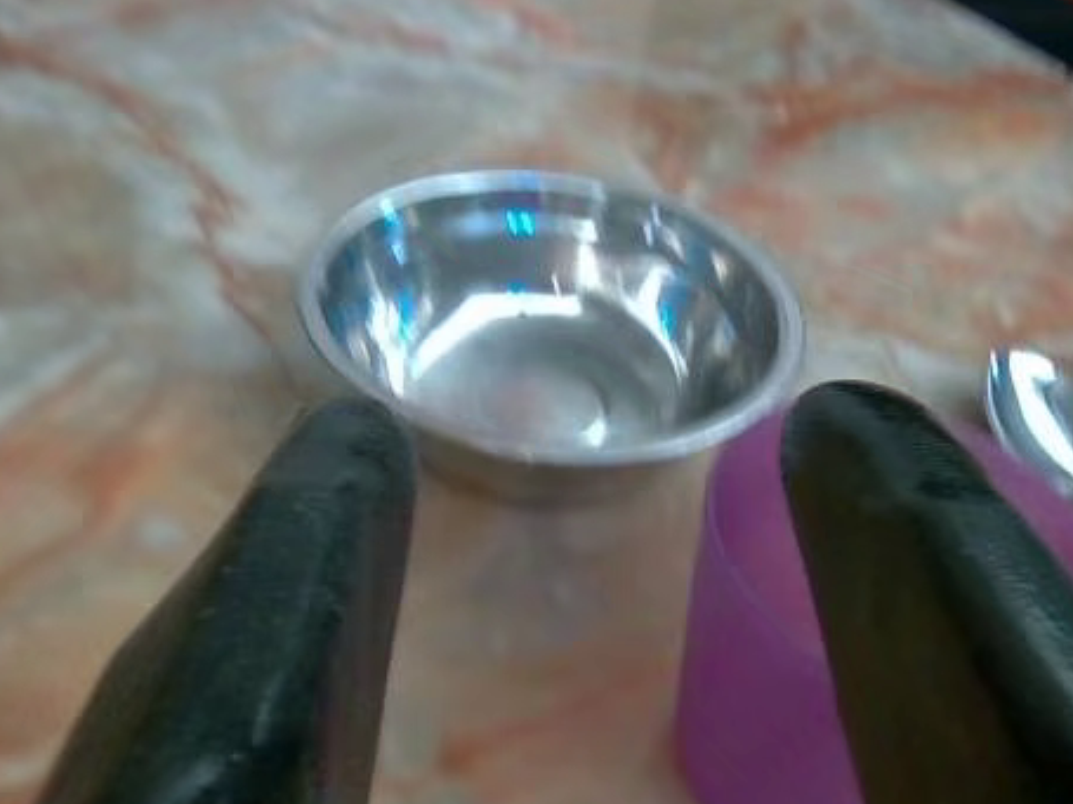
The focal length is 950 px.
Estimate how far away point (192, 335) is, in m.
0.327
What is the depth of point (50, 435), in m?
0.284
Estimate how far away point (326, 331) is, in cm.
26.1
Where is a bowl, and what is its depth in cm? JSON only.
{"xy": [569, 331], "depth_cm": 32.1}
